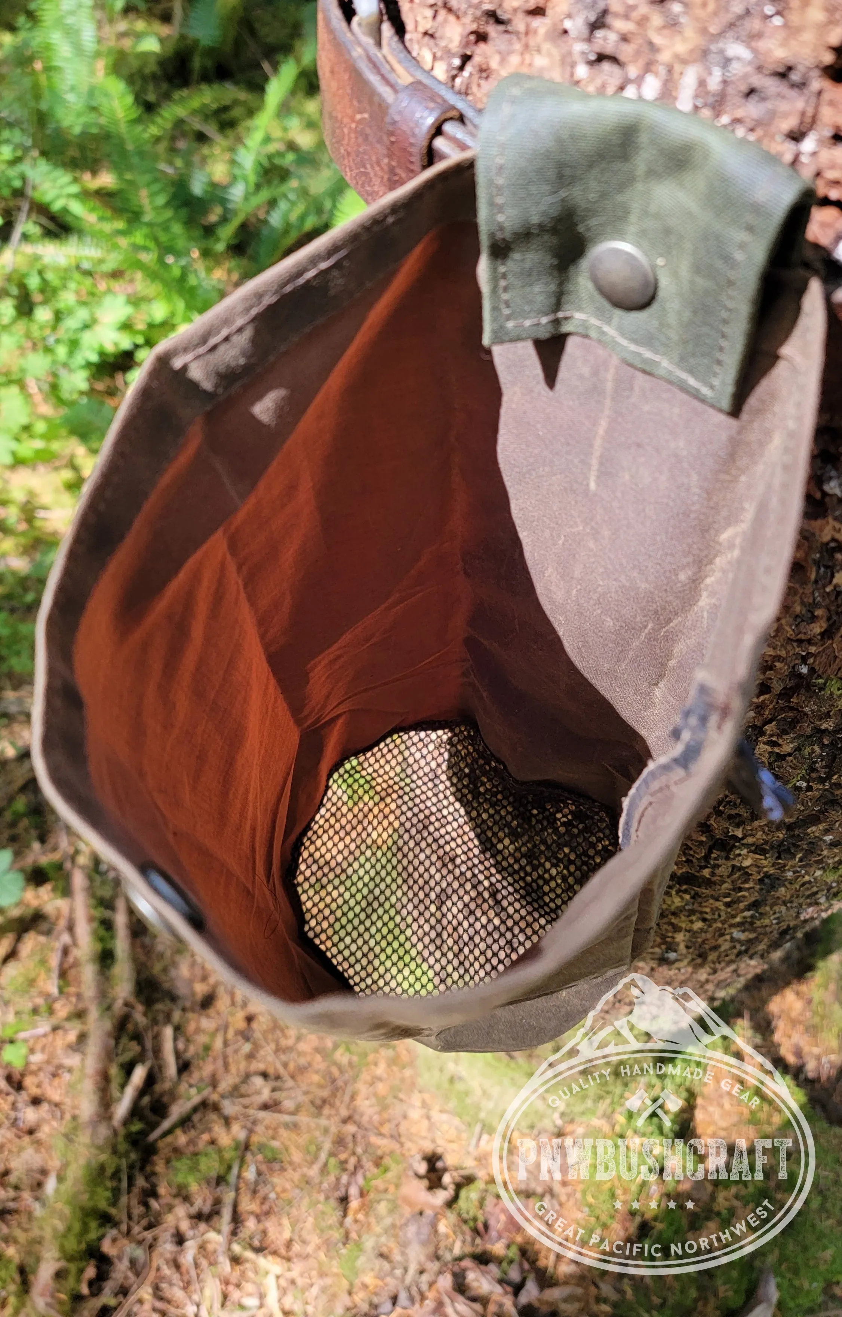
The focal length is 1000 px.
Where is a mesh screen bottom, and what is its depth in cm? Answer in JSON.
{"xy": [440, 861], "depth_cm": 41.0}
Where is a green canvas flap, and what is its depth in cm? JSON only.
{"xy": [637, 203], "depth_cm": 20.8}
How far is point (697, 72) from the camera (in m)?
0.21
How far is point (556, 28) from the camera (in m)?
0.22
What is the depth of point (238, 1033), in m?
0.52
